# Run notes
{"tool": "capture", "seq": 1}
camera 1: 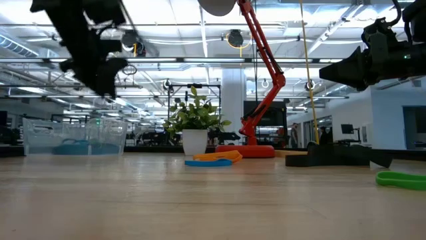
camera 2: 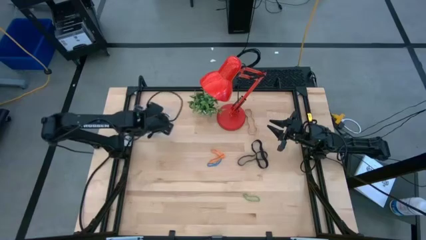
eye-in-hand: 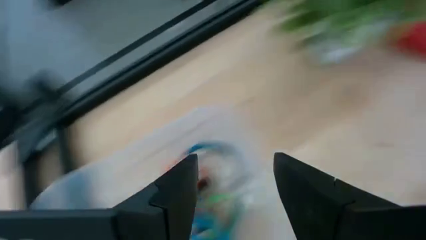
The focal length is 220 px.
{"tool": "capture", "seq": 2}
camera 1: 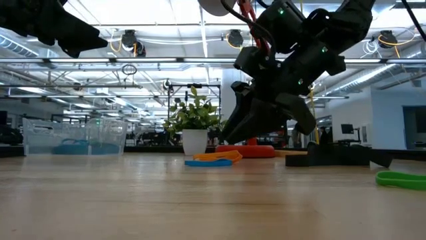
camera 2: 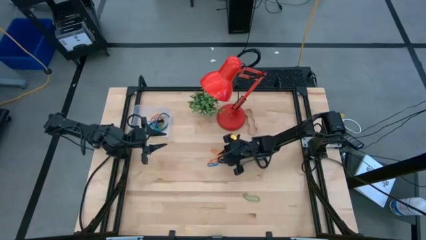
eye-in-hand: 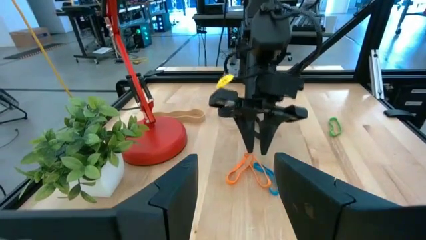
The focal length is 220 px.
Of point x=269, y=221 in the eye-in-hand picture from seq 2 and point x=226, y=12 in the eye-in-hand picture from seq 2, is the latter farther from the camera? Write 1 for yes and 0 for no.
1

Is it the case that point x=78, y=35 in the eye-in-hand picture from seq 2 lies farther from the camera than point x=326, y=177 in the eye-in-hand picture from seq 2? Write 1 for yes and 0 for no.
1

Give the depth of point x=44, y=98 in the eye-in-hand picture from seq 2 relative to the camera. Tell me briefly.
Point x=44, y=98 in the eye-in-hand picture from seq 2 sits about 2.902 m away.

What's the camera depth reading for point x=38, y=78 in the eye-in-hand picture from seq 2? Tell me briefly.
The depth is 3.534 m.

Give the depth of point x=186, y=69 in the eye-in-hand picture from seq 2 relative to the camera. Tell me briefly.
Its depth is about 0.886 m.

